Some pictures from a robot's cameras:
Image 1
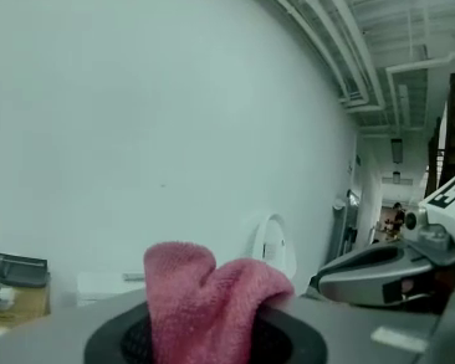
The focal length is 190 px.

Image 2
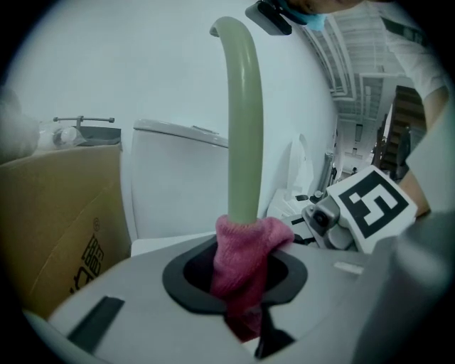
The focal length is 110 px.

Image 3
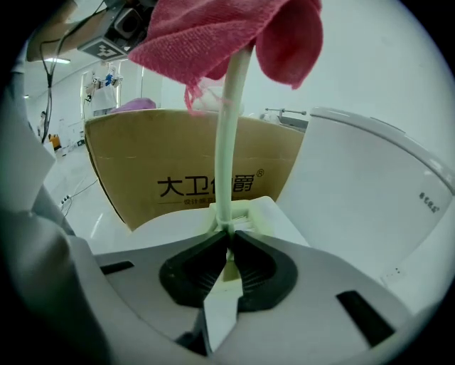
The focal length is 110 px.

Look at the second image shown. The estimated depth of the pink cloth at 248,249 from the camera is 69mm.
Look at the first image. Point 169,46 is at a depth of 725mm.
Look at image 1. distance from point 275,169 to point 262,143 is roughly 209mm
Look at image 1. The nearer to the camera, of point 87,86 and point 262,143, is point 87,86.
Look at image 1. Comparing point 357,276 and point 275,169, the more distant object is point 275,169.
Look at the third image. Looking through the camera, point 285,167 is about 436mm away.
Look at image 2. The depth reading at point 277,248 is 75mm.
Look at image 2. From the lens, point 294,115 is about 764mm away.
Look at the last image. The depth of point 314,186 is 223mm.
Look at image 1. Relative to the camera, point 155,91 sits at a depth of 701mm.
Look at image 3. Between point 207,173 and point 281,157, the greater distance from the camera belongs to point 281,157.
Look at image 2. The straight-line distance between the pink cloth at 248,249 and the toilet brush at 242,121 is 88mm.
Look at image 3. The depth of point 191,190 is 356mm.
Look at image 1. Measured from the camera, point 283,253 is 1226mm away.
